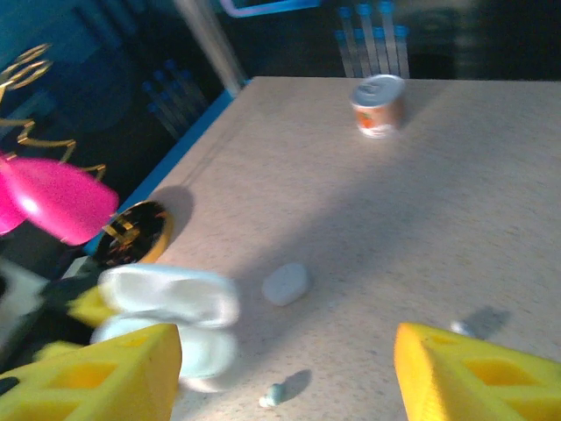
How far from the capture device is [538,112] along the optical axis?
1.480 ft

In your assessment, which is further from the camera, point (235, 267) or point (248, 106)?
point (248, 106)

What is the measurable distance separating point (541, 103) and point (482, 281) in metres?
0.282

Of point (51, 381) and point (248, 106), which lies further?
point (248, 106)

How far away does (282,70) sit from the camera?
762mm

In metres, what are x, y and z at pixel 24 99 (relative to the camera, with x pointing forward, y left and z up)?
(0.562, 0.425, 0.190)

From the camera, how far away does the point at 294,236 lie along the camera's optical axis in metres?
0.487

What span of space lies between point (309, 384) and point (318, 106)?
1.584 ft

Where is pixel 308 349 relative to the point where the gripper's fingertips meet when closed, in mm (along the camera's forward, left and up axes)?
(290, -29, -117)

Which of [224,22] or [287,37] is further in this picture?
[224,22]

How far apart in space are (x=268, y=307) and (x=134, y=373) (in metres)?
0.378

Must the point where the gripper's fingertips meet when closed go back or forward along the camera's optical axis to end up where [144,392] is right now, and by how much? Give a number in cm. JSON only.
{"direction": "back", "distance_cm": 2.2}

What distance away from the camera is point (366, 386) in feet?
1.110

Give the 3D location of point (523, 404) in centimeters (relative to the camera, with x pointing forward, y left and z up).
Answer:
(5.7, -4.1, -3.2)

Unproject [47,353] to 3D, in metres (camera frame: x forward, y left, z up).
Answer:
(0.152, 0.105, -0.062)

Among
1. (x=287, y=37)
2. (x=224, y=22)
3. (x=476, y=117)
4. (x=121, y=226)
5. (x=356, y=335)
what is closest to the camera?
(x=356, y=335)

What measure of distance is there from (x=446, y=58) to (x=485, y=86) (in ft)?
0.243

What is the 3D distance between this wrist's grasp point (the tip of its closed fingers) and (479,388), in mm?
48

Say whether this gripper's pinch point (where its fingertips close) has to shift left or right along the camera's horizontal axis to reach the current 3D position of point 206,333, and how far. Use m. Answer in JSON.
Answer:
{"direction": "left", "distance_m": 0.031}

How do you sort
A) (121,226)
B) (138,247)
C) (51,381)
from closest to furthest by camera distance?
(51,381) → (138,247) → (121,226)

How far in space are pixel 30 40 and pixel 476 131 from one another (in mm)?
703

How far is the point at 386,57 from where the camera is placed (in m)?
0.592

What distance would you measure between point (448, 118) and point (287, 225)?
28.6 centimetres

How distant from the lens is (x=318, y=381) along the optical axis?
0.358 m

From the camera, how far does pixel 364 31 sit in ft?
1.895

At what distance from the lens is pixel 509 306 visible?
1.089ft

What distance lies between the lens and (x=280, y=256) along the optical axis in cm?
47.6
